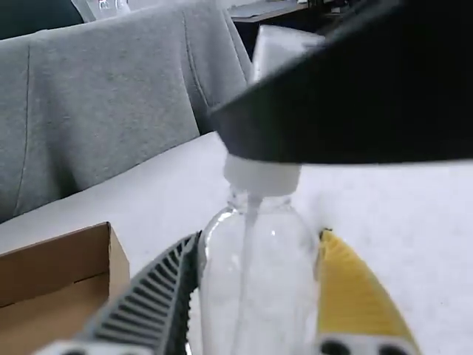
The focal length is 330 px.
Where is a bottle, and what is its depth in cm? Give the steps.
Location: (259, 248)
Edge pixels: (199, 255), (315, 255)
Span in the image = 315 - 199 = 116 px
Real span ~ 3.9 cm
Depth = focal length * real span / span in the image = 330 * 3.9 / 116 = 11.1 cm
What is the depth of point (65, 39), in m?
0.430
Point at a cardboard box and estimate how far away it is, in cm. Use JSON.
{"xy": [56, 281], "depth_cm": 32.6}
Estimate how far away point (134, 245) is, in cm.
37.4
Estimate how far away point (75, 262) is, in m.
0.323
